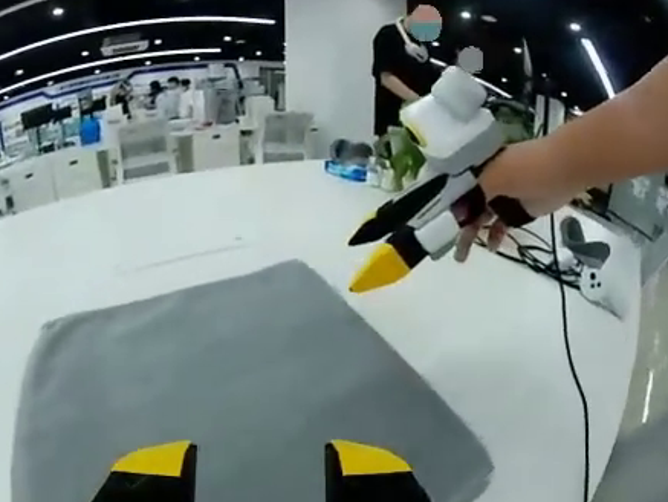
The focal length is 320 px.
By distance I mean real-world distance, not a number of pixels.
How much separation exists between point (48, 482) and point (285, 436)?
19.7 cm

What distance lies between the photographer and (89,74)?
13.755 ft

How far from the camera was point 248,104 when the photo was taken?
10.726ft

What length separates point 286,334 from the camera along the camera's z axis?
0.32 metres

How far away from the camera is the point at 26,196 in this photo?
5.414ft

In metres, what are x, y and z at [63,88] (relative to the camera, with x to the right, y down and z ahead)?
(-4.805, -3.430, 3.976)

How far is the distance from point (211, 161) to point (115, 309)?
2495 mm

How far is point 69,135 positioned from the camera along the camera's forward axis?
3.92 metres

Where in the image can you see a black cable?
(586, 446)

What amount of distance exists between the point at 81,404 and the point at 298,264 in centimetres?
33.3

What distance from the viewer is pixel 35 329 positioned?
0.26 metres

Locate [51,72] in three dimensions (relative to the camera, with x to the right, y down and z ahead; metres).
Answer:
(-4.960, -3.749, 3.663)

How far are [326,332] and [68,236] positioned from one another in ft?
1.88

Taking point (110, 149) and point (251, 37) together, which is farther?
point (251, 37)

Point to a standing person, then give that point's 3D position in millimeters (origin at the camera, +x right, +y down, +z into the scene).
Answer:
(408,72), at (454, -992, 1583)

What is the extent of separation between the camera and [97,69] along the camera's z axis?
4.25 metres

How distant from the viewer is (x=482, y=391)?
0.919ft

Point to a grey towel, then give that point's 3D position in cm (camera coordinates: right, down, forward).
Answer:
(225,417), at (-8.2, 12.9, 22.0)

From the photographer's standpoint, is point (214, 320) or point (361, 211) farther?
point (361, 211)

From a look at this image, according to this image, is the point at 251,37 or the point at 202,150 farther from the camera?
the point at 251,37

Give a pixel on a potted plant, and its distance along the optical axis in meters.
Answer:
(399,155), 0.762 meters
